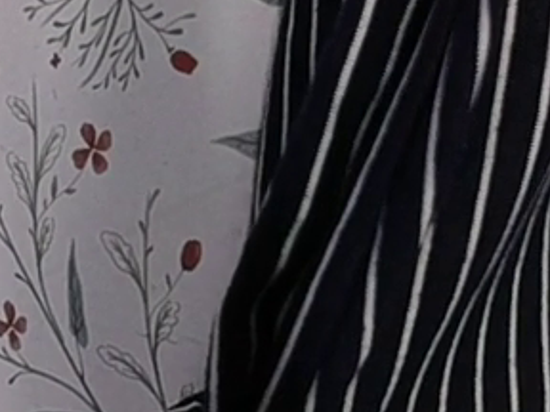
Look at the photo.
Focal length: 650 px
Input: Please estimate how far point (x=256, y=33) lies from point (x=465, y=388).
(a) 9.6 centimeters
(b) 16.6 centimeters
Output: (a)
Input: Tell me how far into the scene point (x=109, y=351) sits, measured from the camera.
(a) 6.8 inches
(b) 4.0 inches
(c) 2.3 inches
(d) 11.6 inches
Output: (a)
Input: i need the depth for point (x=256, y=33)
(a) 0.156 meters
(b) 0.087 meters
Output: (a)
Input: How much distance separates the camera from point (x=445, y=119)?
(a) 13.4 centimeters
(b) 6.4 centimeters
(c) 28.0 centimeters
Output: (a)
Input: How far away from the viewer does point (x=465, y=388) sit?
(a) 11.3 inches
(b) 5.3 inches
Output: (b)
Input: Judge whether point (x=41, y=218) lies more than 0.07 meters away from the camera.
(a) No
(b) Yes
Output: (b)
